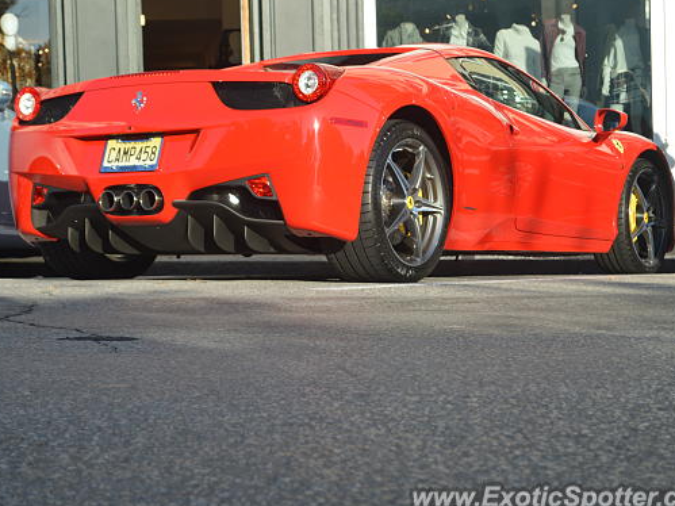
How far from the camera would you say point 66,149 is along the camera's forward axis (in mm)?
6017

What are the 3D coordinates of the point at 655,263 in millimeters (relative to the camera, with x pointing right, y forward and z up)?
(1894, 8096, -60)

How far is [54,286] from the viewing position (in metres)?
6.32

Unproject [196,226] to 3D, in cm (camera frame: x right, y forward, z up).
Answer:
(-60, 574, 11)

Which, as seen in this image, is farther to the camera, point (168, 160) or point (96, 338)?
point (168, 160)

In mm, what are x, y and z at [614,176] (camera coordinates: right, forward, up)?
(1551, 7593, 428)

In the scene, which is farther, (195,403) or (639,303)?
(639,303)

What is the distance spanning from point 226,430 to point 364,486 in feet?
1.79

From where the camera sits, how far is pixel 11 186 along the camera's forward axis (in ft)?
21.0

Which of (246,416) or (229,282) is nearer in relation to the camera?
(246,416)

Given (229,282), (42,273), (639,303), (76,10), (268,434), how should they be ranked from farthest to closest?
1. (76,10)
2. (42,273)
3. (229,282)
4. (639,303)
5. (268,434)

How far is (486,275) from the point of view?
788 cm

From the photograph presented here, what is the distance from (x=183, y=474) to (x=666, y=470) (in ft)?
2.80

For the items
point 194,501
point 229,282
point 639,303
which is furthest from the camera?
point 229,282

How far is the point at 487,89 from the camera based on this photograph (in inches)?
274

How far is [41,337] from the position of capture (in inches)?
169

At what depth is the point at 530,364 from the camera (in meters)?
3.64

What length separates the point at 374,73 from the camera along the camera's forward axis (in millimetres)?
5955

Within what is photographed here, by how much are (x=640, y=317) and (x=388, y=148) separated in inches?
59.7

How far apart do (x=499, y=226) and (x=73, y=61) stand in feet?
24.8

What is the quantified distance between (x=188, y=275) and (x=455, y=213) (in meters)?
2.27

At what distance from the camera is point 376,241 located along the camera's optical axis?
5861 millimetres

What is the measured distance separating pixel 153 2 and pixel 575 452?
41.9ft
